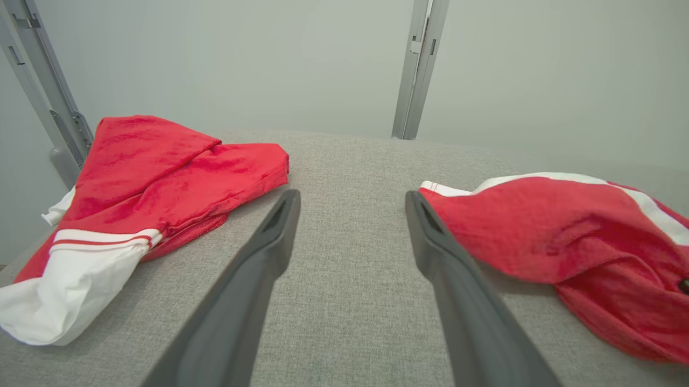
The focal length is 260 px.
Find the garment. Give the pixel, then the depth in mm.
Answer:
[548,225], 185 mm

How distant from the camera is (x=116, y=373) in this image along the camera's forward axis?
0.151 metres

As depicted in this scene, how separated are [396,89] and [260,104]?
37.4 centimetres

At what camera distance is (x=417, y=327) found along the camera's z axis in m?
0.183

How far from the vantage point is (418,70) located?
0.662m

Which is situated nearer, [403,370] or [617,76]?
[403,370]

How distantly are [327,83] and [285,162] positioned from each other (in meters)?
0.477

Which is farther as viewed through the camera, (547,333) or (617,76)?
(617,76)

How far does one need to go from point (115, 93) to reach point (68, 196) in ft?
2.056

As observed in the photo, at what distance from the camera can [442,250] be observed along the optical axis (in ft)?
0.258

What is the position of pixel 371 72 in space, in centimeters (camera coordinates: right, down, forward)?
(6.9, -28.9, 67.0)

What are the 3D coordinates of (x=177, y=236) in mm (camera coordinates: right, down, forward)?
(-141, 43, 220)

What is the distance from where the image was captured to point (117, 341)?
16.4cm

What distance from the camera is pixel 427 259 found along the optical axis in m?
0.084

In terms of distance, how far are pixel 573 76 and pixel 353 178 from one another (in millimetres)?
703

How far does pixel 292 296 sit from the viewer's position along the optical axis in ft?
0.639

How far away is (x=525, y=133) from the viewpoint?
2.399 feet

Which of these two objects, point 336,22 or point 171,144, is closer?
point 171,144
